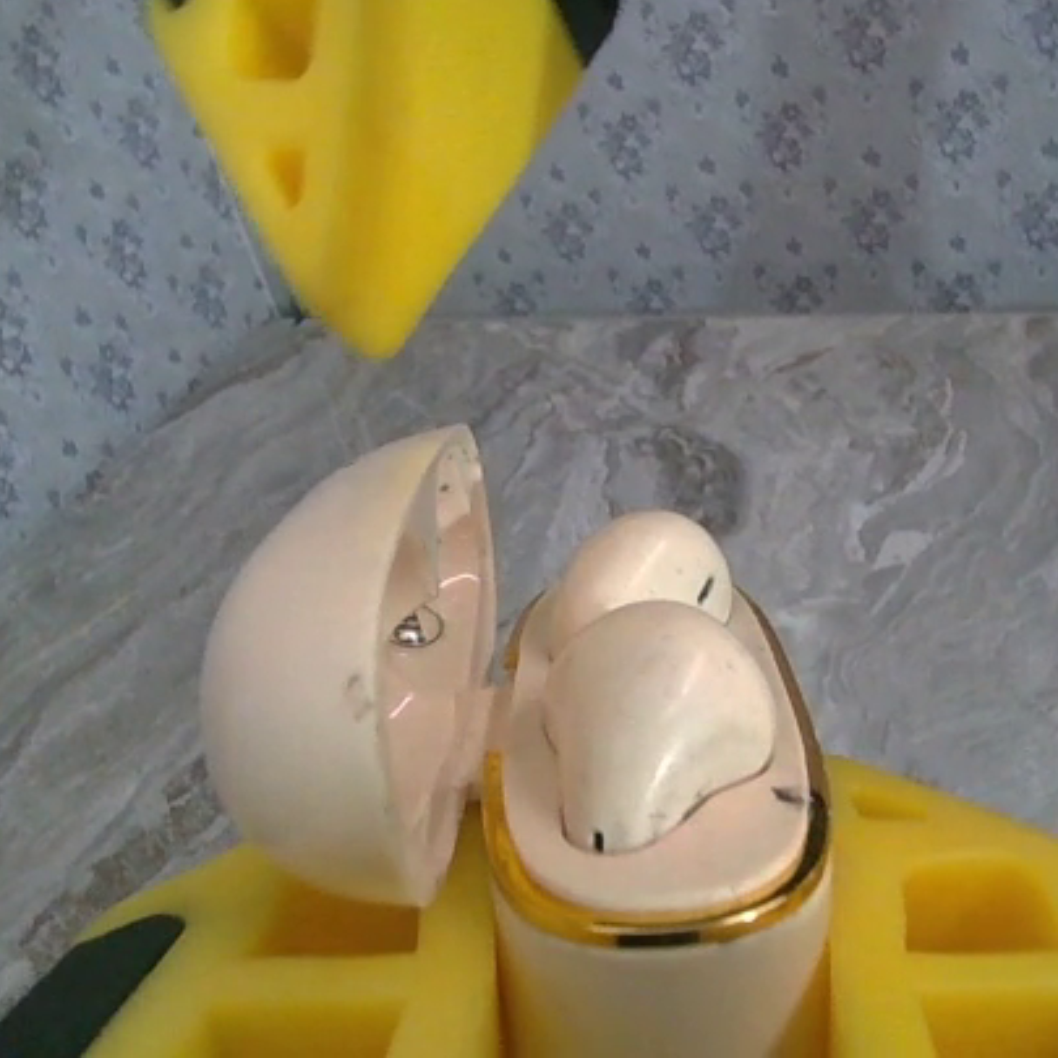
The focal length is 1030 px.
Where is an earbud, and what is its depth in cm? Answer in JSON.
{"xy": [654, 704], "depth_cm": 6.2}
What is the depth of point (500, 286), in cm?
84.0
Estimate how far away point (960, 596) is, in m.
0.462
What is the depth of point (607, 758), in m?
0.060
